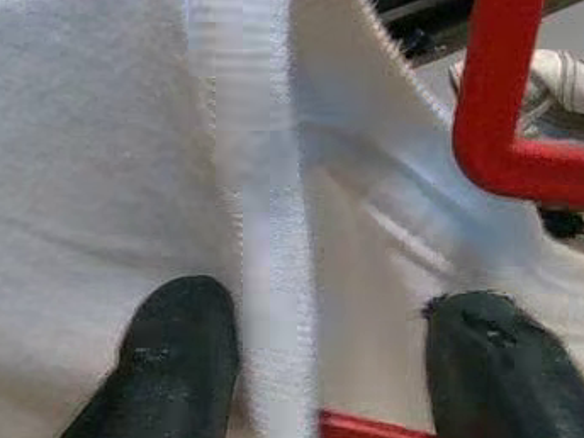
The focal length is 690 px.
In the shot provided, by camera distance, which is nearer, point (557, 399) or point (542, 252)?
point (557, 399)

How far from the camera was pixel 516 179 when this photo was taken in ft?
0.265

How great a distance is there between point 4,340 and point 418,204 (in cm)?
7.4

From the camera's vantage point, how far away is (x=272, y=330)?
0.282ft

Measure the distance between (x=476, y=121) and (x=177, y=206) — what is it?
0.045 m

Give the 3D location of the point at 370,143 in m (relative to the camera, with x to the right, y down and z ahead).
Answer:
(0.011, -0.011, 0.102)

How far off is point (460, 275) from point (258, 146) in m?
0.054

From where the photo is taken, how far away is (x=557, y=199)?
80mm

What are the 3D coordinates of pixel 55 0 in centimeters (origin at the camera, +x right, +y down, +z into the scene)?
(-2.9, -2.7, 8.6)

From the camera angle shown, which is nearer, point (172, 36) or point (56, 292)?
point (172, 36)

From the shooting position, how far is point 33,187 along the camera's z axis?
0.338 ft

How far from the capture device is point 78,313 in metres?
0.113

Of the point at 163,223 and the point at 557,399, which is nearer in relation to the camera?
the point at 557,399

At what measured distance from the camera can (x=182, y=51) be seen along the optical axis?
0.269ft

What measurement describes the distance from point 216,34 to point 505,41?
0.031m

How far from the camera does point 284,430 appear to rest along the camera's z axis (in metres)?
0.086

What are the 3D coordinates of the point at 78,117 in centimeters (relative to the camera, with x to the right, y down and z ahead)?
(-3.0, -1.4, 9.5)

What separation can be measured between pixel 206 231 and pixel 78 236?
0.070 ft

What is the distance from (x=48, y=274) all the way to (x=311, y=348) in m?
0.049

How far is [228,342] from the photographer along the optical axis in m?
0.089

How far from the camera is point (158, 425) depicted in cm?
6.5
